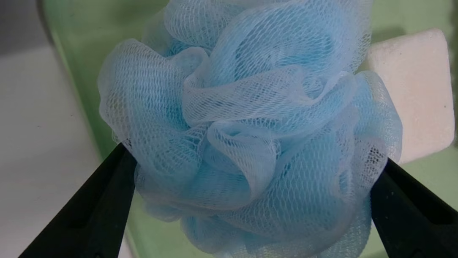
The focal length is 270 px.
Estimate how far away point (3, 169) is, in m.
0.173
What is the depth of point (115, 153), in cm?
10.2
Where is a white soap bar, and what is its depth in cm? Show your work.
Position in the image: (407, 58)
Opposite edges: (401, 36), (438, 151)
Span in the image = sqrt((438 - 401)^2 + (151 - 36)^2) = 121 px
Real span: about 8.5 cm
Distance from the camera = focal length * real span / span in the image = 270 * 8.5 / 121 = 19.0 cm
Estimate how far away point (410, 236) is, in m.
0.080
